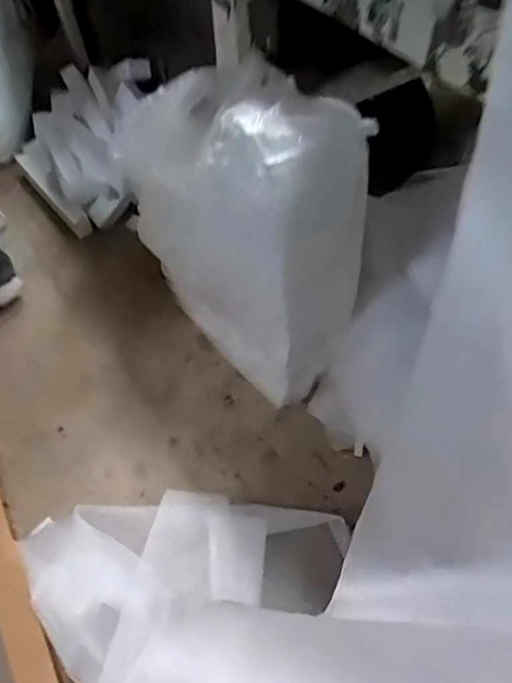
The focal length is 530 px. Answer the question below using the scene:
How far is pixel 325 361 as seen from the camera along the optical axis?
1057mm

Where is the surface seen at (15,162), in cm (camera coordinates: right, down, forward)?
(-76.1, -56.8, 167.7)

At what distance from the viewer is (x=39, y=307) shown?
1.34m

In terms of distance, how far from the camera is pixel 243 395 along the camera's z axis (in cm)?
116.1

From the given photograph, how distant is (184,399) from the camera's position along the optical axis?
3.863ft

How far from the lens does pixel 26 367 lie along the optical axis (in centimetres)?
122.8

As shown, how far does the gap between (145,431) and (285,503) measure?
1.068ft

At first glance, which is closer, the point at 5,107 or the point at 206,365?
the point at 206,365

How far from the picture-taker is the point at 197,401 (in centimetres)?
117.6

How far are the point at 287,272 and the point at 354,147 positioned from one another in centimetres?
23.6

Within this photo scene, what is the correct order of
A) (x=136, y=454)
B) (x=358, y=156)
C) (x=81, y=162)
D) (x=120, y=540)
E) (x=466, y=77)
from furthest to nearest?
(x=81, y=162) → (x=136, y=454) → (x=120, y=540) → (x=358, y=156) → (x=466, y=77)

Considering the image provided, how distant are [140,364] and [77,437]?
20.4cm

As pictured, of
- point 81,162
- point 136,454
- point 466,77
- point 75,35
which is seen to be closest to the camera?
point 466,77

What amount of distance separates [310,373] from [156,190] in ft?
1.51

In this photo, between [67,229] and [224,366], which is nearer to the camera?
[224,366]

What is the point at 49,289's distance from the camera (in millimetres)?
1370

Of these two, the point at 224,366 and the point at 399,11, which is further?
the point at 224,366

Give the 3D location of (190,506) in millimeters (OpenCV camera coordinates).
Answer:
(-119, 300, 965)

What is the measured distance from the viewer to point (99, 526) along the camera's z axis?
0.97 metres

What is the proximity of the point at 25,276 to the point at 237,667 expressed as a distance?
1.06 metres

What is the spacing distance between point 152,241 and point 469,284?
24.50 inches

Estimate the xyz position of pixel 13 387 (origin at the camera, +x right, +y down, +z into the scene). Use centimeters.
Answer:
(-54.8, 10.5, 119.9)

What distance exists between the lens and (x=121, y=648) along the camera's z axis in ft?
2.58
